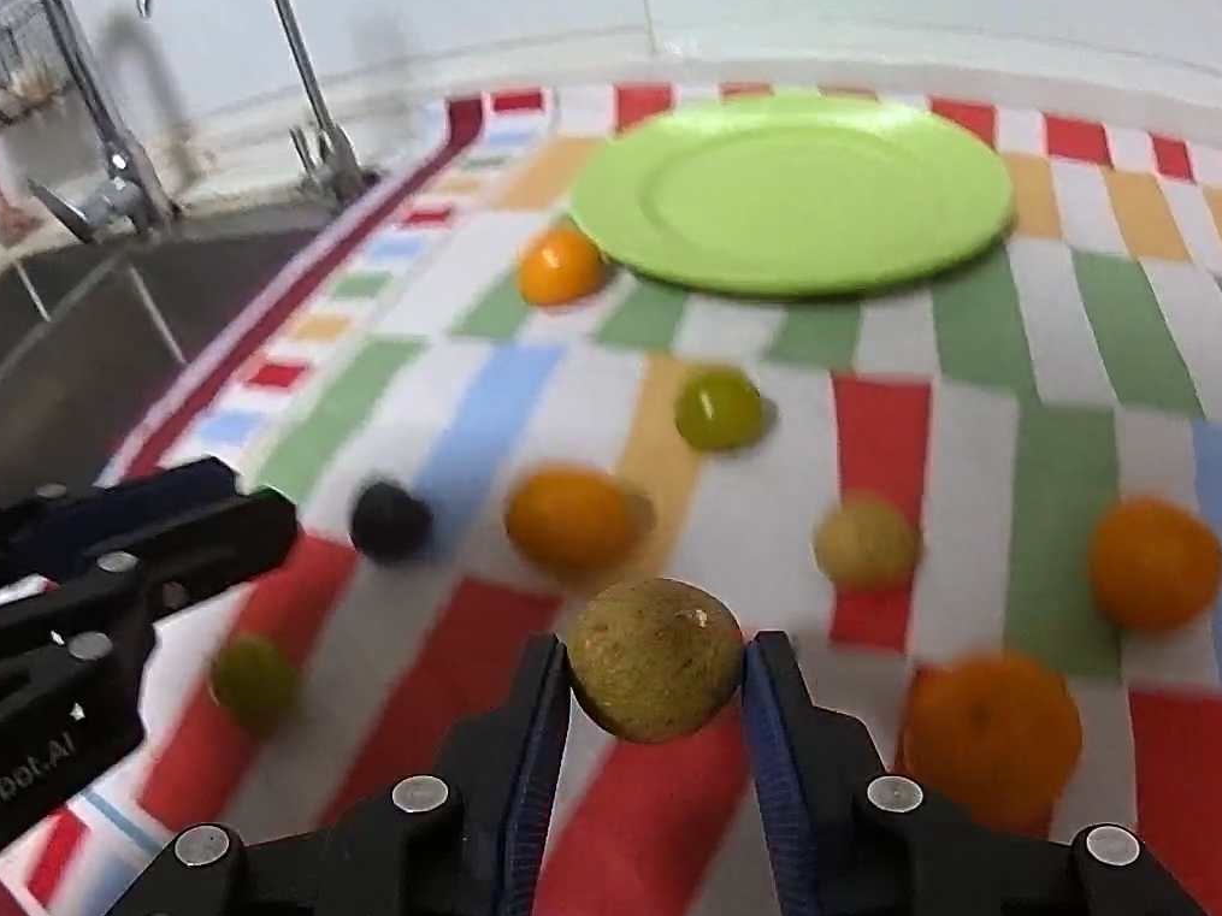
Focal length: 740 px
[request] Would it be a mistake to describe the dark plum as being to the right of the small yellow fruit located at (866, 542) in this photo?
(1) yes
(2) no
[reply] 1
[request] In top-left-origin pixel coordinates, would checking whether the y of the brownish-yellow round fruit located at (656, 656) exceeds the y of the green fruit located at (715, 408) return true?
(1) no
(2) yes
[reply] 2
[request] If a flashlight at the green fruit located at (715, 408) were aimed straight at the dark plum, which way across the photo would its beam point, right or left?
(1) left
(2) right
[reply] 1
[request] From the camera's perspective, is 'to the left of the small yellow fruit located at (866, 542)' a wrong description of where the brownish-yellow round fruit located at (656, 656) is?
(1) no
(2) yes
[reply] 1
